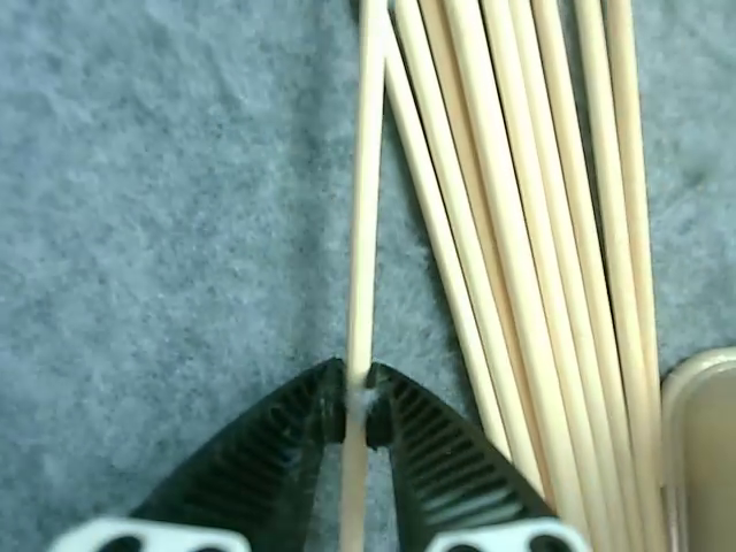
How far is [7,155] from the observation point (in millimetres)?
123

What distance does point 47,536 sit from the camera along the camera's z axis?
0.129 m

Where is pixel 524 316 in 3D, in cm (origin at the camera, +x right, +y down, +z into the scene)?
(3.7, 1.0, 13.5)

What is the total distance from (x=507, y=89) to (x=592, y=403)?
0.085 meters

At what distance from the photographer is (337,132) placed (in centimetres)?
13.1

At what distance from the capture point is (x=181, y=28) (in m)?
0.125

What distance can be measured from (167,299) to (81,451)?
43mm

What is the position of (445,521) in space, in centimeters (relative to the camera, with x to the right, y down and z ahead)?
(1.0, 3.7, 7.9)

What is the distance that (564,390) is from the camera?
13.8cm

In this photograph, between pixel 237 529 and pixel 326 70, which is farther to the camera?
pixel 326 70

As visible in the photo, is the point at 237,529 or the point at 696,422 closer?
the point at 237,529

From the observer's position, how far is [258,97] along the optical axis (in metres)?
0.128

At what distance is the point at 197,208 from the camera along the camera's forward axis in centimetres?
12.8

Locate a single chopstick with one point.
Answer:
(365,207)

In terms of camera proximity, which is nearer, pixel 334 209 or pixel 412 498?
pixel 412 498

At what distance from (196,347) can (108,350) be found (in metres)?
0.021

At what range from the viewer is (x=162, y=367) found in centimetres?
12.9
